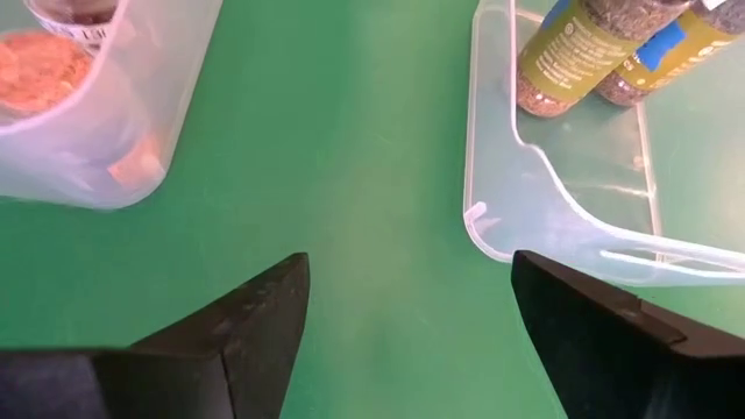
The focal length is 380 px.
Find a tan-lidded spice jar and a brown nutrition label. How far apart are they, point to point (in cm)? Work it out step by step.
Tan-lidded spice jar: at (594, 30), depth: about 17.0 cm
Brown nutrition label: at (573, 52), depth: about 18.3 cm
Gap in the image plane: about 0.5 cm
Depth gap = 18.3 - 17.0 = 1.3 cm
Total distance = sqrt(gap in the image plane^2 + depth gap^2) = sqrt(0.5^2 + 1.3^2) = 1.4 cm
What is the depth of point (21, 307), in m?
0.151
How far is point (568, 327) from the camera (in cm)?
8.0
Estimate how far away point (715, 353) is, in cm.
5.2
